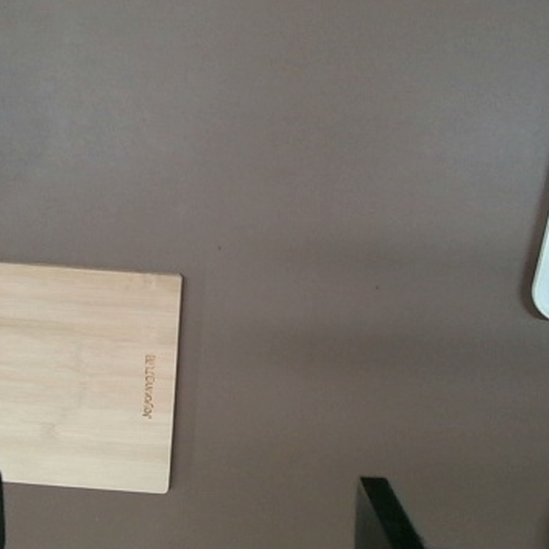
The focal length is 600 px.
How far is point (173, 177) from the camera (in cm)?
59.8
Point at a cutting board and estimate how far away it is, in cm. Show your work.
Location: (50, 361)
Edges: (4, 479), (19, 264)
Apparent size = sqrt((19 - 4)^2 + (479 - 264)^2) = 216 px
Actual size: about 23.6 cm
Depth = focal length * actual size / apparent size = 600 * 23.6 / 216 = 65.6 cm
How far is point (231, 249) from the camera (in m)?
0.611
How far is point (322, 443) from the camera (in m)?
0.650
